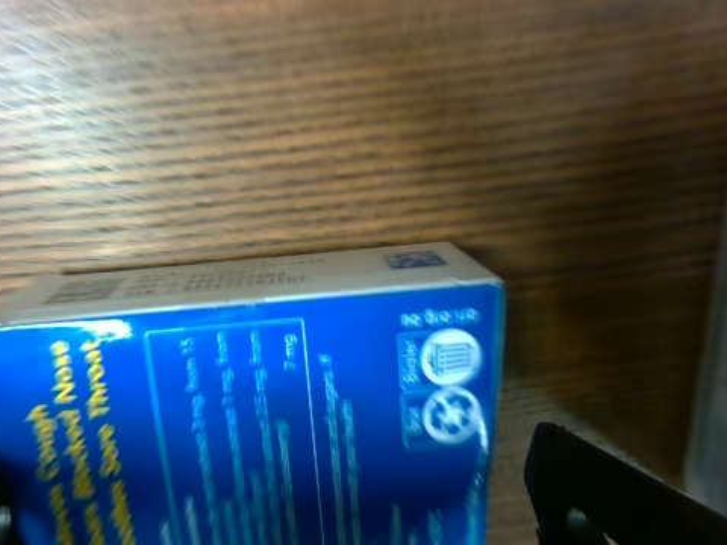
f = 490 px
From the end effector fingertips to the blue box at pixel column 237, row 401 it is 2.5 centimetres.
